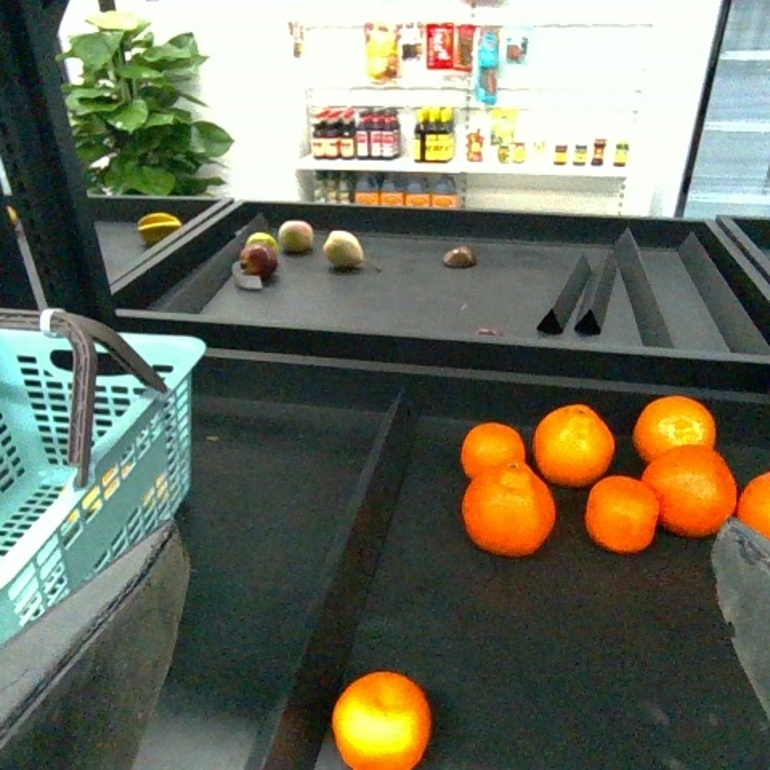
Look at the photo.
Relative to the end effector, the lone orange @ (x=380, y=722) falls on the left.
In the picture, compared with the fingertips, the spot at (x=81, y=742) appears lower.
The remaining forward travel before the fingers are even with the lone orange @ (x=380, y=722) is 8.0 inches.
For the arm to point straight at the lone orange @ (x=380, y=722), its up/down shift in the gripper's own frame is 14.5 inches down.
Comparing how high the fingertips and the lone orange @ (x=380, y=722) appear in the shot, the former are higher.
